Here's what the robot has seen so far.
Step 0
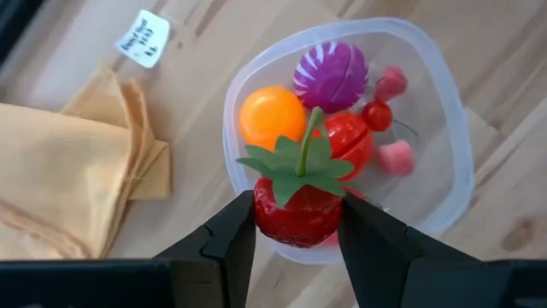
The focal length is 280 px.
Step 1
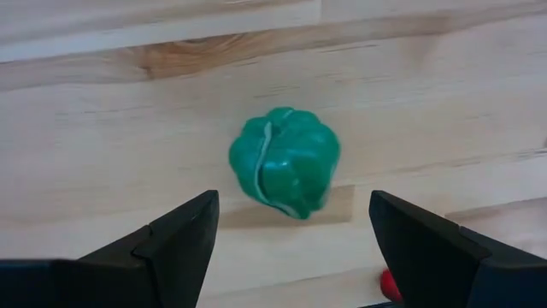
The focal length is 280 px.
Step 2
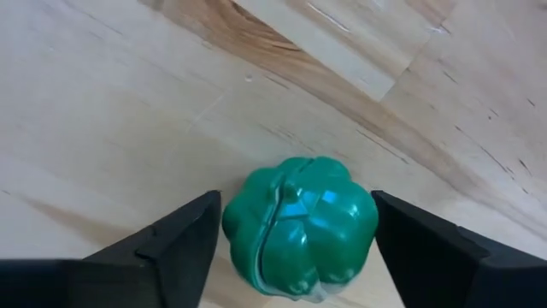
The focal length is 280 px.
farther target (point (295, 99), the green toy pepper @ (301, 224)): Point (295, 99)
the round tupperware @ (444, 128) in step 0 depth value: 23.1cm
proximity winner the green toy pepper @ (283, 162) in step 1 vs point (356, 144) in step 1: The green toy pepper @ (283, 162) in step 1
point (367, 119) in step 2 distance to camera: 10.3cm
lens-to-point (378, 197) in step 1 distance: 10.1cm
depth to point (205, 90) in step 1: 13.1cm
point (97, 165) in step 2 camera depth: 10.4cm
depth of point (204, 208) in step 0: 25.2cm
